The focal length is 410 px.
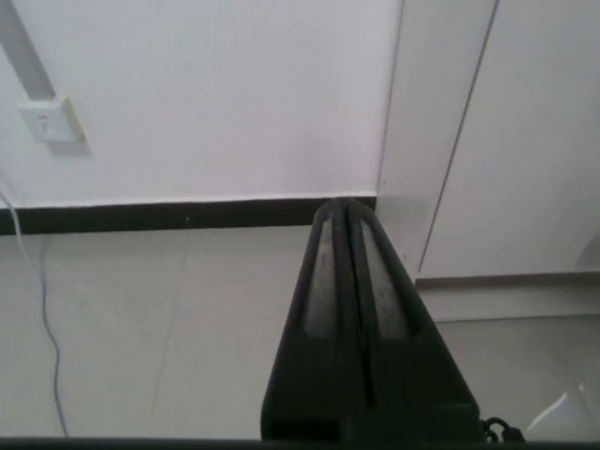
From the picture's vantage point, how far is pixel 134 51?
1.826 ft

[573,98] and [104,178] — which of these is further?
[104,178]

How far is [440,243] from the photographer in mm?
504

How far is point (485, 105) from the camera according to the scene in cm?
37.3

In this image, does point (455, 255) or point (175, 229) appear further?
point (175, 229)

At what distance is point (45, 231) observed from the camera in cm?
73.7

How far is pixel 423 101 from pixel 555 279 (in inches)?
16.79

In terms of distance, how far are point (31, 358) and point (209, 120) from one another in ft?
1.47

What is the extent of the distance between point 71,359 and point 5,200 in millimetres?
304

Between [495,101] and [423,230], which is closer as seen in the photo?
[495,101]

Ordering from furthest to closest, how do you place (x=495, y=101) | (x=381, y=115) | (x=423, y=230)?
1. (x=381, y=115)
2. (x=423, y=230)
3. (x=495, y=101)

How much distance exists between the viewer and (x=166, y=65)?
1.873 feet

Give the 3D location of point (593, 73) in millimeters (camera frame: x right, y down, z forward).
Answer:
(266, -138, 359)

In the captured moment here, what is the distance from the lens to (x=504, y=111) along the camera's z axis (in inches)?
14.91

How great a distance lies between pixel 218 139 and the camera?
2.131 ft

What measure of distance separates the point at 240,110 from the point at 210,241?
25.0cm

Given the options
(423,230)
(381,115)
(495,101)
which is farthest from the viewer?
(381,115)

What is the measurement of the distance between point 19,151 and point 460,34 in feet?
2.15

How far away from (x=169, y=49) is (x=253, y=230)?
0.33m

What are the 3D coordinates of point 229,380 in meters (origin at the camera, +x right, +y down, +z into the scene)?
(-0.104, 0.226, 0.588)

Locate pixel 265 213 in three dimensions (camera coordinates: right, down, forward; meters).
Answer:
(-0.064, -0.022, 0.741)

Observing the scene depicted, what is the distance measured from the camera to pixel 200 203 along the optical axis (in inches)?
28.38

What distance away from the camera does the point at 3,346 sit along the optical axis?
24.43 inches
